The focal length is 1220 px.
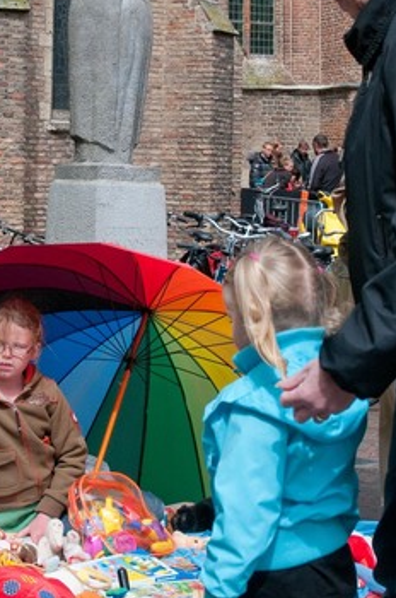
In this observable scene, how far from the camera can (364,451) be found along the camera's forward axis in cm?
805

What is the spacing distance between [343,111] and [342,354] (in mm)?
23664

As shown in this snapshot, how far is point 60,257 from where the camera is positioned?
196 inches

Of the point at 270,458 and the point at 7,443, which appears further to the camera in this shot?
the point at 7,443

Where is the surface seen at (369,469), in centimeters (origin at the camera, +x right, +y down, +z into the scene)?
(100, 99, 732)

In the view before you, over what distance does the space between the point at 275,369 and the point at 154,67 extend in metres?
15.4

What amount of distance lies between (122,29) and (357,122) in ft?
18.4

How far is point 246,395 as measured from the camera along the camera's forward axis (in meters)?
2.69

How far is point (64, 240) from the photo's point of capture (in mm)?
7700

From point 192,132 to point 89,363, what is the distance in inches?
490

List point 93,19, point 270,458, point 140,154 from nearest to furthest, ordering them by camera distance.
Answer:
point 270,458 → point 93,19 → point 140,154

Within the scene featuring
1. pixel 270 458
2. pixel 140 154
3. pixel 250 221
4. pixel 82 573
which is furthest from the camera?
pixel 140 154

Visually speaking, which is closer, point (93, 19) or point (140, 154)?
point (93, 19)

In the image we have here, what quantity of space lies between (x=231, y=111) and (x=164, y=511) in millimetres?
13045

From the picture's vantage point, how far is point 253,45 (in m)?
26.7

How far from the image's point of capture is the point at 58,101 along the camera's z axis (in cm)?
1688

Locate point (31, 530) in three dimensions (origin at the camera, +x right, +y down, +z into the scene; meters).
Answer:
(-0.68, 0.93, 5.01)

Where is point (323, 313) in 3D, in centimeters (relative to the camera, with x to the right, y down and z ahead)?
(29, 3, 288)

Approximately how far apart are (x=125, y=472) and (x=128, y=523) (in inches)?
14.6

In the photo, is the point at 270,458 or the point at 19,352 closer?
the point at 270,458

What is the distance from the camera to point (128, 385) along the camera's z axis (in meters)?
5.34

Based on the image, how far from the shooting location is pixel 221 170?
17.7m

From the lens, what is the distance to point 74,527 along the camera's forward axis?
16.5 ft
